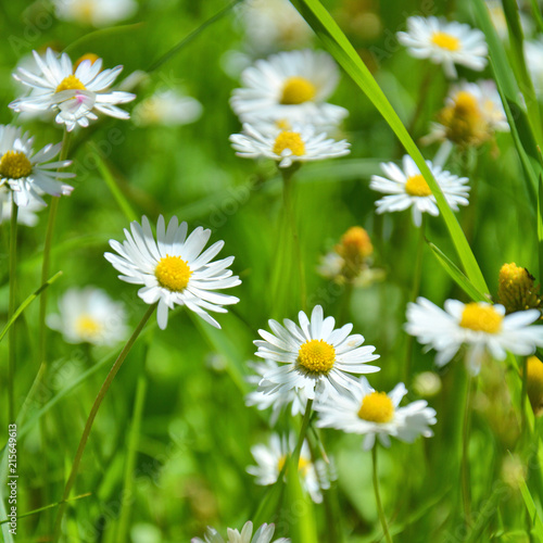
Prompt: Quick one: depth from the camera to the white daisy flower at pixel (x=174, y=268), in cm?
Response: 17.6

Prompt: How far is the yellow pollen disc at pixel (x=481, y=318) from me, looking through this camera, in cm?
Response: 16.5

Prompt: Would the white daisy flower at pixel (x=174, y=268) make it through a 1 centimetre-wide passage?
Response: nope

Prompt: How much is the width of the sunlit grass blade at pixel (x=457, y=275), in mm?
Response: 2

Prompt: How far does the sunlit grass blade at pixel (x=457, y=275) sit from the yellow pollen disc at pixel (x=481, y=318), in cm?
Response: 1.7

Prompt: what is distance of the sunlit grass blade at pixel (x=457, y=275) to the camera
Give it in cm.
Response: 18.0

